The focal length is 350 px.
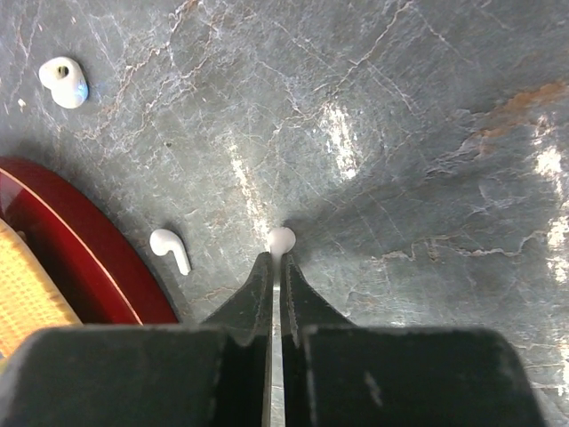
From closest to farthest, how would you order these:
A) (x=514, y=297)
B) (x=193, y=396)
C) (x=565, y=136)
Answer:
(x=193, y=396), (x=565, y=136), (x=514, y=297)

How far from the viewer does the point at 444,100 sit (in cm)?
10.8

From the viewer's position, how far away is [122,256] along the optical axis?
21.9 cm

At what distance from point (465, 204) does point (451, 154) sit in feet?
0.059

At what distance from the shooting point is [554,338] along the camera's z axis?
4.76 inches

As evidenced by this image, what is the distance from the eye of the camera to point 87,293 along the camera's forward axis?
28.3 cm

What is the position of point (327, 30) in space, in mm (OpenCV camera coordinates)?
(15, -62, 116)

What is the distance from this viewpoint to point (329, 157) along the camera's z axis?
0.135 metres

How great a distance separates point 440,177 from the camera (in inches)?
4.63

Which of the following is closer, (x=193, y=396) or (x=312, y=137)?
(x=193, y=396)

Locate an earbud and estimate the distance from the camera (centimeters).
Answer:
(281,238), 15.7 centimeters

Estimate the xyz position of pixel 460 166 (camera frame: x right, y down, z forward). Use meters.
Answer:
(0.058, -0.015, 0.113)

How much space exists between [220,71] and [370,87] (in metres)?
0.063

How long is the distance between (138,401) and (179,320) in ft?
0.742

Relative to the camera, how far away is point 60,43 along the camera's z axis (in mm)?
183

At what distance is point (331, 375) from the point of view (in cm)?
3.3

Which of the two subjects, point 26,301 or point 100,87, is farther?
point 26,301

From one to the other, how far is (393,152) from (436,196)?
0.070ft
